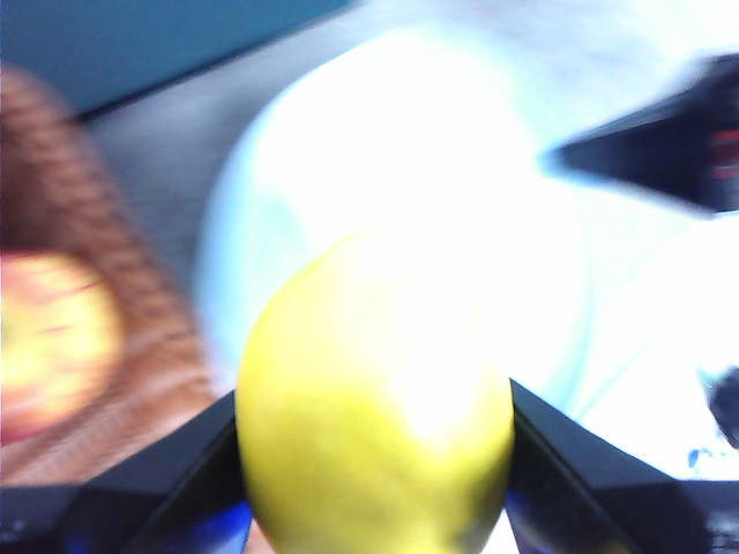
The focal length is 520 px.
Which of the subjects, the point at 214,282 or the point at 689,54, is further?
the point at 689,54

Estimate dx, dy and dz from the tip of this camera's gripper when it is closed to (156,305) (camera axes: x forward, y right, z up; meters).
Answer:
(0.087, -0.093, 0.015)

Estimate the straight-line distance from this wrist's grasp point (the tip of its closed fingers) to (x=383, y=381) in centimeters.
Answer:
5.2

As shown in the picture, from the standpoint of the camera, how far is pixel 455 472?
8.3 cm

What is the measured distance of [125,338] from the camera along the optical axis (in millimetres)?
237

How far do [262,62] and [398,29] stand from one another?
0.10 meters

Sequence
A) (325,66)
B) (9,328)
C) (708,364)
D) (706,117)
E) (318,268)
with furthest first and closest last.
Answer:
1. (708,364)
2. (325,66)
3. (706,117)
4. (9,328)
5. (318,268)

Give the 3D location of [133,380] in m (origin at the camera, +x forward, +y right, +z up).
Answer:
(0.253, -0.117, -0.049)

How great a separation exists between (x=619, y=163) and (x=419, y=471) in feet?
0.71

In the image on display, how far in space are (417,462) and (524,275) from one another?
318 millimetres

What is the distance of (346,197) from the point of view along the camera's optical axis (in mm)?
332

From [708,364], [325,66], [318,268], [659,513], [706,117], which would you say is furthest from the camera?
[708,364]

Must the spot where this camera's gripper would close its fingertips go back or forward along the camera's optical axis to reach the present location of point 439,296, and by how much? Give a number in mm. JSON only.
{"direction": "back", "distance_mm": 39}

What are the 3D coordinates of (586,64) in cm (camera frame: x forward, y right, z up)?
(44.0, 17.3, 17.9)

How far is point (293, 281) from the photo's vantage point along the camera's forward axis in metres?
0.10

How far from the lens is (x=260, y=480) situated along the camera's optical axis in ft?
0.29

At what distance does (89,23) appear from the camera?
0.27 metres

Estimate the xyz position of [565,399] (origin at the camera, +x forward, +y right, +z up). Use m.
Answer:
(0.379, 0.134, -0.088)

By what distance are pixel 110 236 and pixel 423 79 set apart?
24.3cm

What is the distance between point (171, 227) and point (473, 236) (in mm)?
197

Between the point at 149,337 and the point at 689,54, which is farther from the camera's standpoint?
the point at 689,54

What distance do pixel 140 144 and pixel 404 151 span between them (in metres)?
0.16

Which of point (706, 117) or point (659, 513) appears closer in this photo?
point (659, 513)

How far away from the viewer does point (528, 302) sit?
378mm

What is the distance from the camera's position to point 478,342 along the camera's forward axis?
0.09 m

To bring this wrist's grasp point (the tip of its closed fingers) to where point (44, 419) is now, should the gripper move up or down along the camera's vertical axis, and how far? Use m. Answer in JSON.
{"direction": "down", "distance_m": 0.026}

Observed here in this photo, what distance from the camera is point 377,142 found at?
34.7 centimetres
